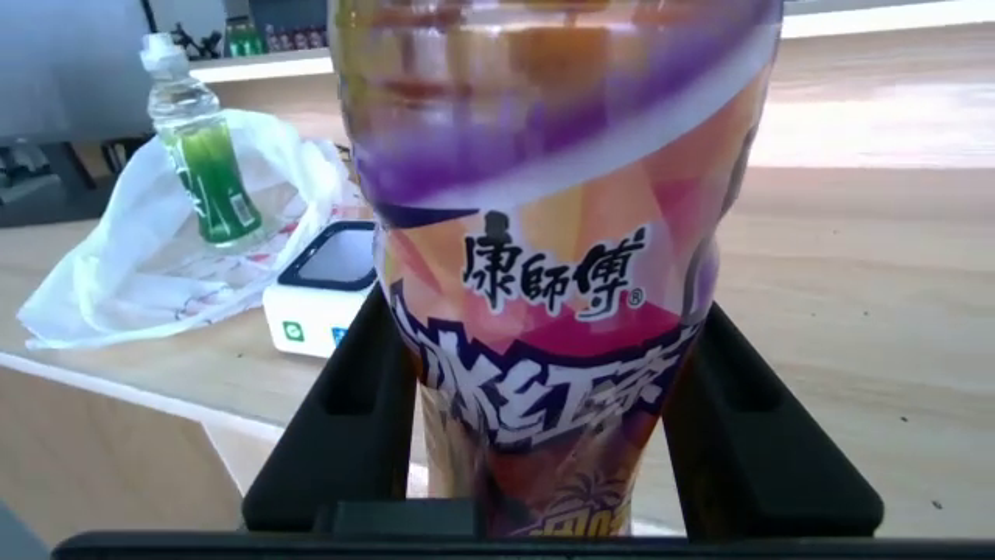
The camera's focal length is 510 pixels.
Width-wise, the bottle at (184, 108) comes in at 6.3cm.
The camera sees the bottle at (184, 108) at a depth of 50.7cm.
